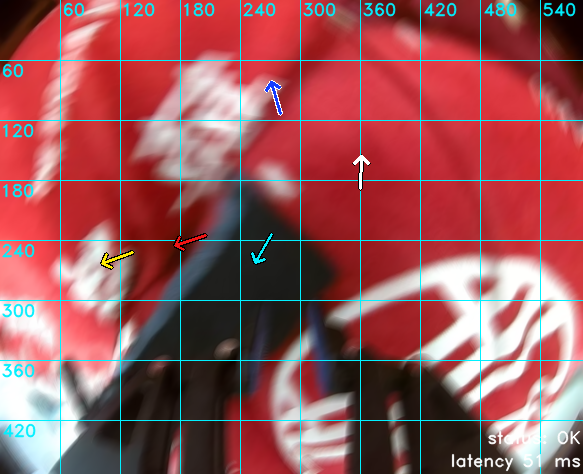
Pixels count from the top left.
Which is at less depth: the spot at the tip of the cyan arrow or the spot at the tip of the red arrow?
The spot at the tip of the cyan arrow

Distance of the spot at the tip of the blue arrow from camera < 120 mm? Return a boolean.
False

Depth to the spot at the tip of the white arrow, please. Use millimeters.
~185 mm

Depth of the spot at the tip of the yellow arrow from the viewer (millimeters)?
~279 mm

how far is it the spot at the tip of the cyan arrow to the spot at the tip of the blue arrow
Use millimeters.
~214 mm

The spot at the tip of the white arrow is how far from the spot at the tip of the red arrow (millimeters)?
~285 mm

